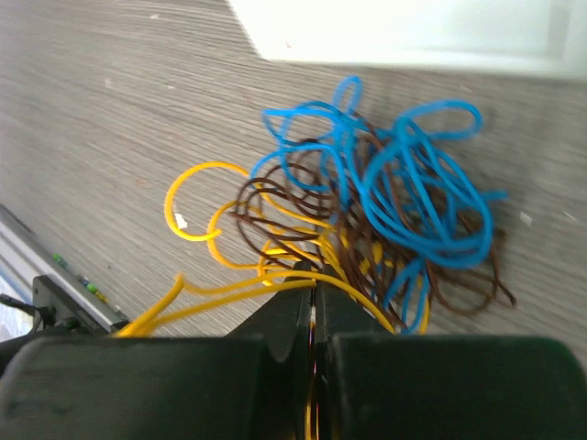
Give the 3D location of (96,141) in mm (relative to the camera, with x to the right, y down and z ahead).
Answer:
(-150, -60, 313)

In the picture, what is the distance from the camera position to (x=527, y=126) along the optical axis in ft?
0.421

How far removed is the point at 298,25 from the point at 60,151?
298mm

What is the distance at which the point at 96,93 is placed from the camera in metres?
0.304

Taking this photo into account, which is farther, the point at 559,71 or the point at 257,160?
the point at 257,160

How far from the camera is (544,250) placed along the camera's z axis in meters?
0.129

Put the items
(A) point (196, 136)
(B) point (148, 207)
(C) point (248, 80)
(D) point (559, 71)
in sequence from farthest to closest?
(B) point (148, 207) > (A) point (196, 136) > (C) point (248, 80) > (D) point (559, 71)

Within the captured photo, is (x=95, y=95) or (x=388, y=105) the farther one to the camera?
(x=95, y=95)

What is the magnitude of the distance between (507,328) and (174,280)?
204mm

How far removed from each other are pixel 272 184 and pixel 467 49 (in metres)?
0.102

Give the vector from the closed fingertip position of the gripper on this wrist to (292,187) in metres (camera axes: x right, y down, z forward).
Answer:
(-0.008, -0.035, 0.040)

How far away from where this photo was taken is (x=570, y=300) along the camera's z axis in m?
0.126

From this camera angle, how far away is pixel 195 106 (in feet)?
0.771

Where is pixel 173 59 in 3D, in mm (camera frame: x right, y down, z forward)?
(-71, -96, 243)

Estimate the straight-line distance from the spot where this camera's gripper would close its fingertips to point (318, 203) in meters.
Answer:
0.032

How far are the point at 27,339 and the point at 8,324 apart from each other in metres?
0.200

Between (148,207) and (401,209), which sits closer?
(401,209)

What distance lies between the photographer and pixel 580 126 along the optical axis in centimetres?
11.9

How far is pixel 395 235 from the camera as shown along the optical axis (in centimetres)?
13.7

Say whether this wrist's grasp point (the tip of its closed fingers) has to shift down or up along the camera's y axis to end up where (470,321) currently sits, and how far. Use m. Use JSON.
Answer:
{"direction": "down", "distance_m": 0.019}

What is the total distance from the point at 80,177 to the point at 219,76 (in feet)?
0.600

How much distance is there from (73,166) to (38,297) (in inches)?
5.76

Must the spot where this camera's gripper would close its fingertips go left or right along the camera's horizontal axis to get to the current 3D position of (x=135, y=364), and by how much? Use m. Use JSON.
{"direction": "left", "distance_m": 0.021}

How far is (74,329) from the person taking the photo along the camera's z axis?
34.2 cm

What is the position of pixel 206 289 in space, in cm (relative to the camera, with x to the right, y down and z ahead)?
(-5.3, 4.3, 24.8)

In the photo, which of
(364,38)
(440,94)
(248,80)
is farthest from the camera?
(248,80)

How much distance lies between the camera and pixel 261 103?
20.2 centimetres
